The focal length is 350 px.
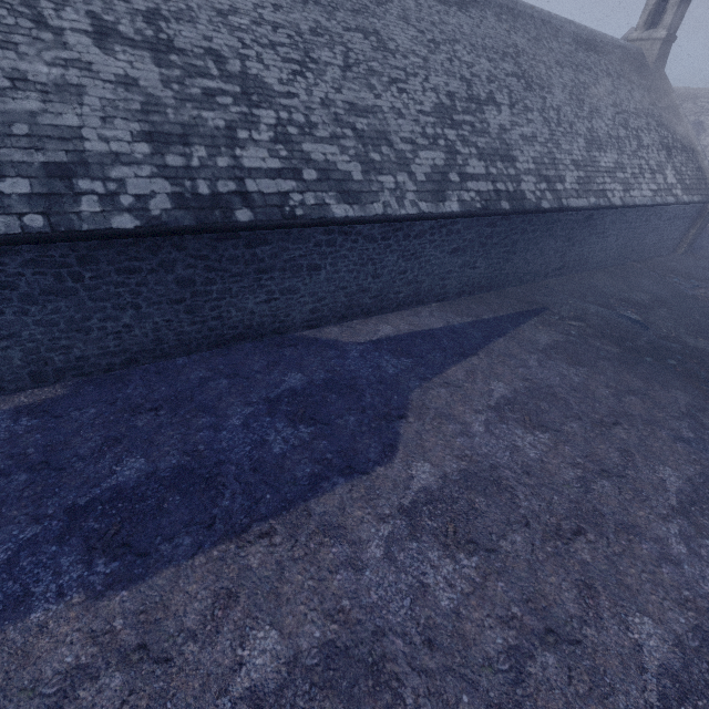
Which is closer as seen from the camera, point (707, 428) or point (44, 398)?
point (44, 398)

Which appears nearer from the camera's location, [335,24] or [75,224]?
[75,224]

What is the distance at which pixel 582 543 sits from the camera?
5.32 meters

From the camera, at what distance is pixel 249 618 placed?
4121 millimetres

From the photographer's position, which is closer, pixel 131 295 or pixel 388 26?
pixel 131 295

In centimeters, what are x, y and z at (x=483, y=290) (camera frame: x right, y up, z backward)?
(460, 227, -1263)

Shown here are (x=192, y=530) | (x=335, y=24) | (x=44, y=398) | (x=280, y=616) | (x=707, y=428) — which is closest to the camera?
(x=280, y=616)

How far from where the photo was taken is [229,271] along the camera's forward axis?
7.45 m

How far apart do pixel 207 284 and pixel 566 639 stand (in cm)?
805

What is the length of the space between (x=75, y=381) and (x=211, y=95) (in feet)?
20.8

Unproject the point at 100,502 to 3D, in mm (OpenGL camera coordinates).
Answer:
(-3622, -2107, -5051)

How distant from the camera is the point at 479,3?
520 inches

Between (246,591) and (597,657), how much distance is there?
424 centimetres

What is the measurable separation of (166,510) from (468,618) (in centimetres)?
426

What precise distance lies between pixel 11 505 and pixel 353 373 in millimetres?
5928

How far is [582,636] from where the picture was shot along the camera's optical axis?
433 cm

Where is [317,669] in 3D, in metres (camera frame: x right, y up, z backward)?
(-0.40, -3.39, -3.82)

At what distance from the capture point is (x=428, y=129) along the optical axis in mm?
10055

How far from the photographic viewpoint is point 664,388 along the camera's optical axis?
8945 millimetres

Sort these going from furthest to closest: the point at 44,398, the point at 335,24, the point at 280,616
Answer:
the point at 335,24 > the point at 44,398 > the point at 280,616

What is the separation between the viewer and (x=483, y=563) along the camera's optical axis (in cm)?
492

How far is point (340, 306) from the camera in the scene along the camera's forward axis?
9.55 meters

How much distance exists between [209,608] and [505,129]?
14503 mm
